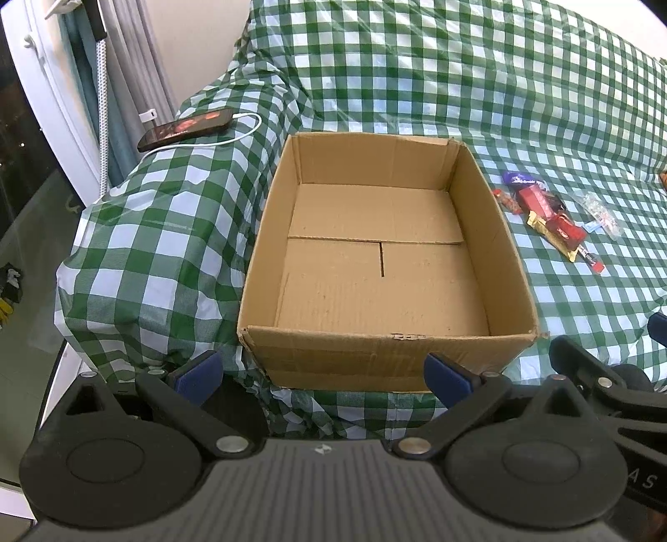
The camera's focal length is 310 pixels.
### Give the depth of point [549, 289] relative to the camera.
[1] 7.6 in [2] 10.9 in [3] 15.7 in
[3]

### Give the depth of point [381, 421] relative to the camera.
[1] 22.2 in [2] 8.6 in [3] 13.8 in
[3]

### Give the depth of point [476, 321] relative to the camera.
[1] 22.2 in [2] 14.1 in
[2]

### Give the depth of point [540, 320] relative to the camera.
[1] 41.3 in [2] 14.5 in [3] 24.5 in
[2]

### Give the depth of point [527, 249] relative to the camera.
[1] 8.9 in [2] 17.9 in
[2]

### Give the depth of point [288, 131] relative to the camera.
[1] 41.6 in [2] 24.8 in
[2]

